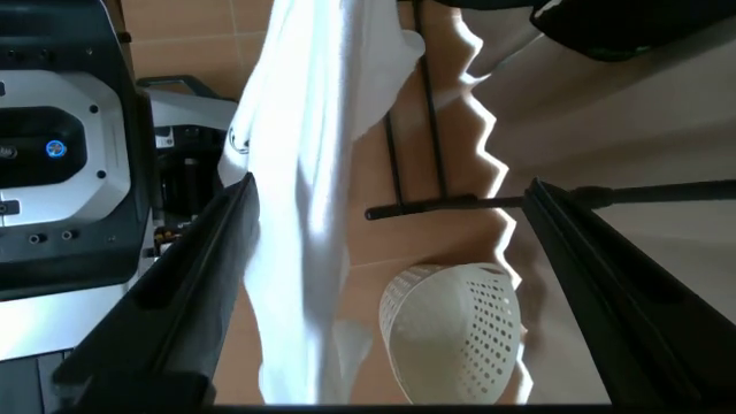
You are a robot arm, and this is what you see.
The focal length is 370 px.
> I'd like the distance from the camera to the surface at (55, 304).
approx. 322 millimeters
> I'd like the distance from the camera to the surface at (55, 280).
approx. 342 millimeters
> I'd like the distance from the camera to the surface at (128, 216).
approx. 373 millimeters
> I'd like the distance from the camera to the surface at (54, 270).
approx. 344 millimeters
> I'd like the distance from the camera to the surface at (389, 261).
approx. 1278 millimeters
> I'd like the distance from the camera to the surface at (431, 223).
approx. 1302 millimeters
